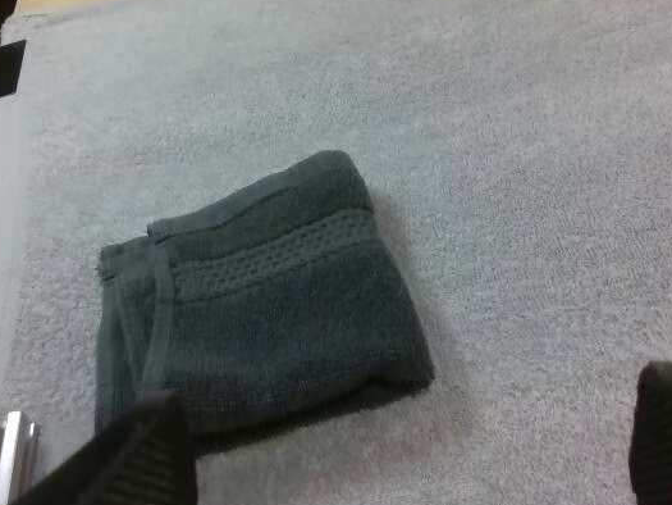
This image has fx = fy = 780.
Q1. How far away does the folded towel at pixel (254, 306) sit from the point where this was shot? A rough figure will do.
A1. 0.34 m.

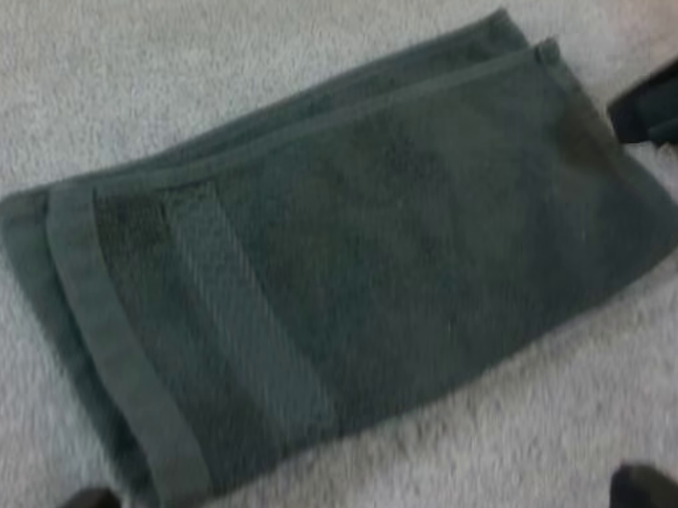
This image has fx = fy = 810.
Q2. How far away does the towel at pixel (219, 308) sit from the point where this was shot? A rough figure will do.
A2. 0.30 m.

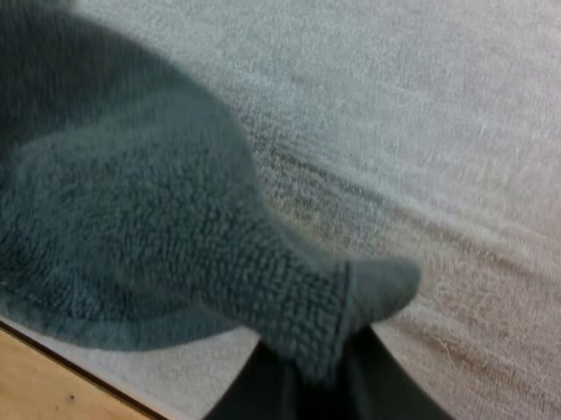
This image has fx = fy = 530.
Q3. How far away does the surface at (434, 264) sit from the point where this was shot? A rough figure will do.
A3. 0.41 m.

